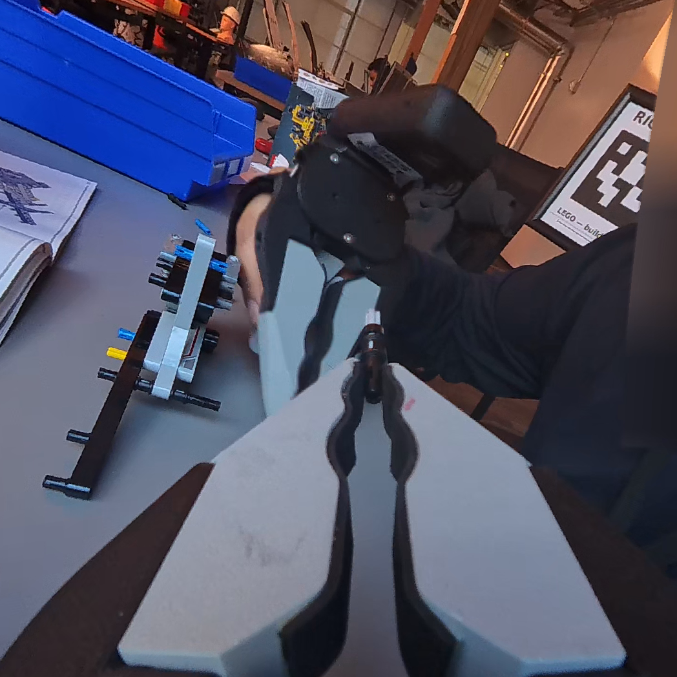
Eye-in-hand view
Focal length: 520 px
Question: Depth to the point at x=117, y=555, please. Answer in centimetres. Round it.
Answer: 8 cm

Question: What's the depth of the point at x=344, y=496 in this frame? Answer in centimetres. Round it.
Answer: 9 cm

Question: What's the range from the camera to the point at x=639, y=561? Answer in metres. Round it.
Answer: 0.07 m

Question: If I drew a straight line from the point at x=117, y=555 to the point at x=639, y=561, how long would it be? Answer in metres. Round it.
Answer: 0.08 m

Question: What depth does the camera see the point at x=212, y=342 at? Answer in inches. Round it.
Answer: 12 in

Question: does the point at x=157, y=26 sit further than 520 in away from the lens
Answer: no

